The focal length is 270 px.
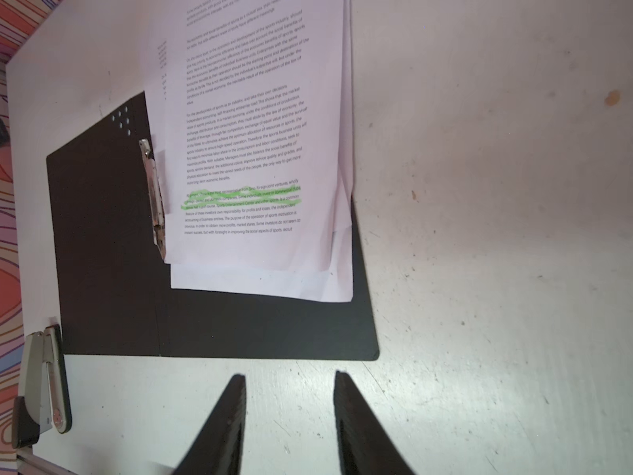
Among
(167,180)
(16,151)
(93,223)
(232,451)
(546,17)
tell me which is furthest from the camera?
(16,151)

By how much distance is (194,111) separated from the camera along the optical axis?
0.28 metres

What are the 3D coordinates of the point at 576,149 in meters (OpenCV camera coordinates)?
(0.151, -0.048, 0.174)

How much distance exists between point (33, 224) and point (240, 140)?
465 mm

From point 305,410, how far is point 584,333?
199 mm

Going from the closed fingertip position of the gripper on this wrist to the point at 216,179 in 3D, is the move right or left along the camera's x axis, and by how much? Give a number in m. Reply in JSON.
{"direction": "left", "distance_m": 0.094}

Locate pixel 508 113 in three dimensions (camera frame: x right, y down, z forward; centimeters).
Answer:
(12.1, -7.4, 18.5)

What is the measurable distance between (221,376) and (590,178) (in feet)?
1.06

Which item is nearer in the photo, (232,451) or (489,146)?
(232,451)

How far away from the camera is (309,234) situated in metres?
0.23

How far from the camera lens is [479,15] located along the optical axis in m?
0.19

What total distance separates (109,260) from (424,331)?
387 millimetres

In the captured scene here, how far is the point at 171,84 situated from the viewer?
0.29m

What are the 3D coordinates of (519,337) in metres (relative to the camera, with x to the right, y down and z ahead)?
(0.126, 0.059, 0.183)

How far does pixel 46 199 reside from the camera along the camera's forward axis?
40.5 cm

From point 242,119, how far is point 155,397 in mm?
322

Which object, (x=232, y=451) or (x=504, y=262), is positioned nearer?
(x=232, y=451)

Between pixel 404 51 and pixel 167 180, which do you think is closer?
pixel 404 51

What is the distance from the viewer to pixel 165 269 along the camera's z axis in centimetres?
29.8

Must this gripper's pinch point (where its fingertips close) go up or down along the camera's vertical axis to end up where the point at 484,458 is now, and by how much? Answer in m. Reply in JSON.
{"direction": "down", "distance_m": 0.087}

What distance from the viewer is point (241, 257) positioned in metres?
0.26

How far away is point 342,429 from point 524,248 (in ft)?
0.54

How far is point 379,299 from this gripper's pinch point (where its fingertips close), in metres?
0.13

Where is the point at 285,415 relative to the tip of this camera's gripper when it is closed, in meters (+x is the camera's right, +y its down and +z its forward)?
(-0.018, 0.103, 0.150)

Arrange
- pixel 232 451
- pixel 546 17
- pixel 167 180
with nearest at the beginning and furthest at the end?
pixel 232 451, pixel 546 17, pixel 167 180

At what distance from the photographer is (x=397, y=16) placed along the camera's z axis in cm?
20.9

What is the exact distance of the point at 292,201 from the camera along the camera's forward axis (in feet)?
0.78
